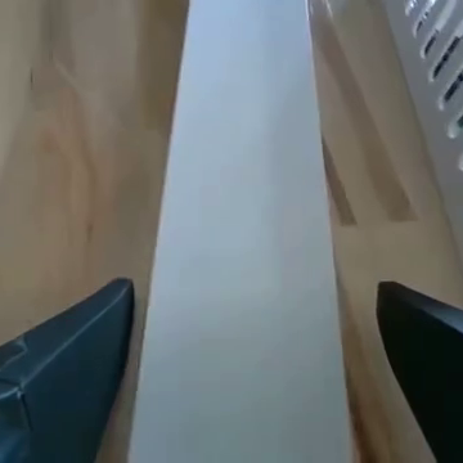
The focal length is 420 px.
- Check whether the end effector's approach axis comes within 0.9 cm of the flat white strip located at (246,193). (Y/N)
- N
- How far must the jaws travel forward to reach the level of the flat white strip located at (246,193), in centimeters?
- ~2.6 cm
